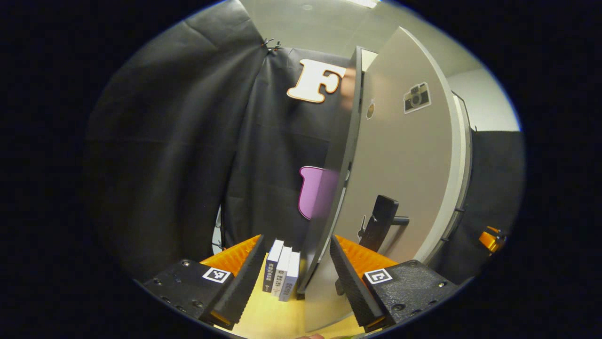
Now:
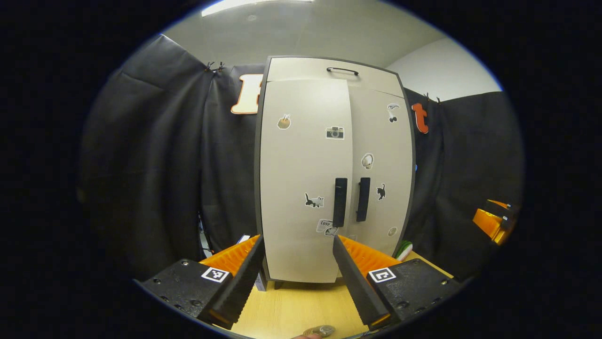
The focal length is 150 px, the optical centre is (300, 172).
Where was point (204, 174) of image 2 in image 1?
[238, 159]
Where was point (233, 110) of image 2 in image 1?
[289, 93]
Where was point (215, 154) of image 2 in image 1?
[257, 138]
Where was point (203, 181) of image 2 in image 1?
[235, 168]
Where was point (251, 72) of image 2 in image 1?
[314, 59]
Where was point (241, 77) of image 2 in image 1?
[302, 61]
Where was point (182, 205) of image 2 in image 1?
[204, 193]
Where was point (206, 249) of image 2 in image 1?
[216, 245]
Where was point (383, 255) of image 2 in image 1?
on the gripper
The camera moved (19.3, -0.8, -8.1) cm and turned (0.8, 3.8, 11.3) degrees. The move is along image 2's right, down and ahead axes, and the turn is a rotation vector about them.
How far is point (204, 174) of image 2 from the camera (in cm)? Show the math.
In image 1: (238, 159)
Lens distortion: too large to triangulate
Depth ≈ 70.0 cm
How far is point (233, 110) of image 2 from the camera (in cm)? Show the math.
In image 1: (289, 93)
Lens distortion: too large to triangulate
Depth ≈ 71.0 cm
